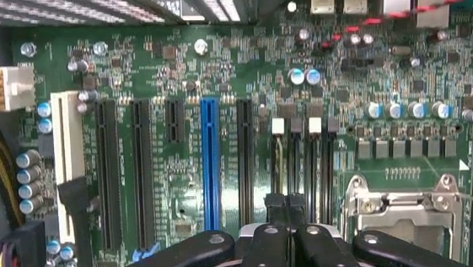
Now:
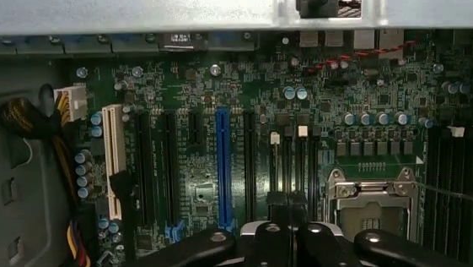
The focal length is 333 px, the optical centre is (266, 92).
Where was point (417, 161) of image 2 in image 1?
[461, 167]
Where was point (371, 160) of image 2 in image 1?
[402, 164]
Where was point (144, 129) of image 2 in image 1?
[107, 123]
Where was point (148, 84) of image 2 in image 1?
[115, 65]
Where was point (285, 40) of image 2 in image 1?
[291, 7]
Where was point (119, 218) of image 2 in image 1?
[71, 240]
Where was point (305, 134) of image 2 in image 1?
[318, 130]
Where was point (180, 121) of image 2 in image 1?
[155, 113]
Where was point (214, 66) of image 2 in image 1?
[199, 41]
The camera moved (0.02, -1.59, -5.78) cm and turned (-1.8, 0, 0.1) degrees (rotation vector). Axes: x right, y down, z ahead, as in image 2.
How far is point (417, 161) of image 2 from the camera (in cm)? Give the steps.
Match in image 1: (461, 167)
Lens distortion: small
Without the rotation = (461, 167) rotated by (1.8, 0, -0.1) degrees = (460, 156)
Shift in x = 460 − 417 = 43 px
Pixels from centre = 460 − 266 = 194 px
Depth = (focal length × move right − pixels from centre × move ahead) / shift = (333 × 0.02 − 194 × (-5.78)) / 43 = (6.66 − (-1121.32)) / 43 = 1127.98 / 43 = 26.2 cm
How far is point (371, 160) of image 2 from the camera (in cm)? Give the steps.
Match in image 1: (402, 164)
Lens distortion: small
Without the rotation = (402, 164) rotated by (1.8, 0, -0.1) degrees = (401, 153)
Shift in x = 401 − 371 = 30 px
Pixels from centre = 401 − 266 = 135 px
Depth = (focal length × move right − pixels from centre × move ahead) / shift = (333 × 0.02 − 135 × (-5.78)) / 30 = (6.66 − (-780.3)) / 30 = 786.96 / 30 = 26.2 cm
